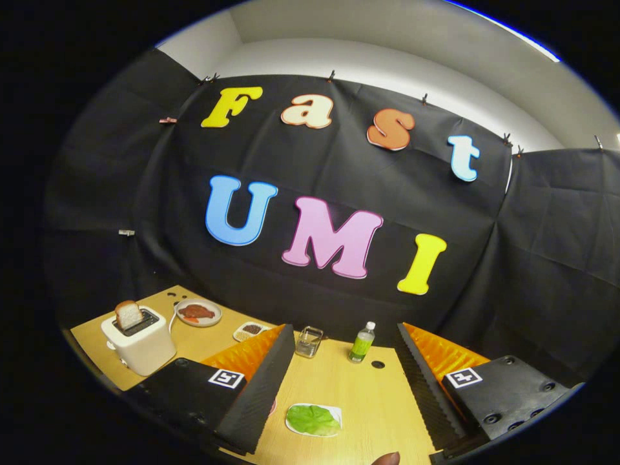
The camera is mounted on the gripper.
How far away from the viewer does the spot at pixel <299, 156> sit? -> approximately 84.9 cm
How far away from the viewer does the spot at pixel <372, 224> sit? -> approximately 81.1 cm
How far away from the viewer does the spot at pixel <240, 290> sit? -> approximately 89.8 cm
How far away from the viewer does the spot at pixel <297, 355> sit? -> approximately 63.5 cm
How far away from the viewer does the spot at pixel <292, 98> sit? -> approximately 85.6 cm
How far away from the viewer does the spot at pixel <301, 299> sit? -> approximately 85.9 cm
